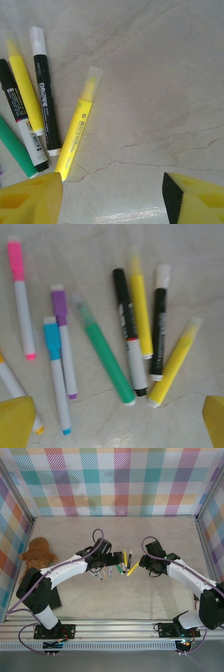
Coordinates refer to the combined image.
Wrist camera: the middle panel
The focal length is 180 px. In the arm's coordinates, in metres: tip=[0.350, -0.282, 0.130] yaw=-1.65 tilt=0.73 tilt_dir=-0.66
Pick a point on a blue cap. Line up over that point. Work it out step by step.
Blue cap: at (51, 335)
Going straight down, the gripper lands at: (73, 384)
Gap right in the picture: about -0.024 m
Gap up in the picture: about 0.047 m
Picture right, in the arm's axes = (cos(yaw), sin(yaw)) = (cos(-1.65), sin(-1.65)) = (-0.079, -0.997)
Picture up, in the arm's axes = (-sin(yaw), cos(yaw)) = (0.997, -0.079)
Move = gap right * picture right + gap up * picture up = -0.024 * (-0.079, -0.997) + 0.047 * (0.997, -0.079) = (0.049, 0.020) m
Target = tip + move = (0.350, -0.282) + (0.049, 0.020) = (0.399, -0.262) m
Distance to move = sqrt(0.049^2 + 0.020^2) = 0.053 m
Lined up to begin with (within 0.02 m)? 0.053 >= 0.02, so no
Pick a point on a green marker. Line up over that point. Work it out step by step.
Green marker: at (108, 361)
Going straight down, the gripper lands at: (73, 384)
Gap right in the picture: about 0.033 m
Gap up in the picture: about 0.022 m
Picture right, in the arm's axes = (cos(yaw), sin(yaw)) = (cos(-1.65), sin(-1.65)) = (-0.079, -0.997)
Picture up, in the arm's axes = (-sin(yaw), cos(yaw)) = (0.997, -0.079)
Move = gap right * picture right + gap up * picture up = 0.033 * (-0.079, -0.997) + 0.022 * (0.997, -0.079) = (0.019, -0.035) m
Target = tip + move = (0.350, -0.282) + (0.019, -0.035) = (0.369, -0.317) m
Distance to move = sqrt(0.019^2 + (-0.035)^2) = 0.040 m
Lined up to begin with (within 0.02 m)? 0.040 >= 0.02, so no
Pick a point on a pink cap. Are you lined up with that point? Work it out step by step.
Pink cap: at (16, 259)
Going straight down, the gripper lands at: (73, 384)
Gap right in the picture: about -0.057 m
Gap up in the picture: about 0.114 m
Picture right, in the arm's axes = (cos(yaw), sin(yaw)) = (cos(-1.65), sin(-1.65)) = (-0.079, -0.997)
Picture up, in the arm's axes = (-sin(yaw), cos(yaw)) = (0.997, -0.079)
Move = gap right * picture right + gap up * picture up = -0.057 * (-0.079, -0.997) + 0.114 * (0.997, -0.079) = (0.118, 0.048) m
Target = tip + move = (0.350, -0.282) + (0.118, 0.048) = (0.468, -0.234) m
Distance to move = sqrt(0.118^2 + 0.048^2) = 0.127 m
Lined up (within 0.02 m)? 0.127 >= 0.02, so no
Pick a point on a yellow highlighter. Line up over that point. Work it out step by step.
Yellow highlighter: at (141, 312)
Going straight down, the gripper lands at: (73, 384)
Gap right in the picture: about 0.072 m
Gap up in the picture: about 0.078 m
Picture right, in the arm's axes = (cos(yaw), sin(yaw)) = (cos(-1.65), sin(-1.65)) = (-0.079, -0.997)
Picture up, in the arm's axes = (-sin(yaw), cos(yaw)) = (0.997, -0.079)
Move = gap right * picture right + gap up * picture up = 0.072 * (-0.079, -0.997) + 0.078 * (0.997, -0.079) = (0.072, -0.078) m
Target = tip + move = (0.350, -0.282) + (0.072, -0.078) = (0.422, -0.360) m
Distance to move = sqrt(0.072^2 + (-0.078)^2) = 0.106 m
Lined up to begin with (within 0.02 m)? 0.106 >= 0.02, so no
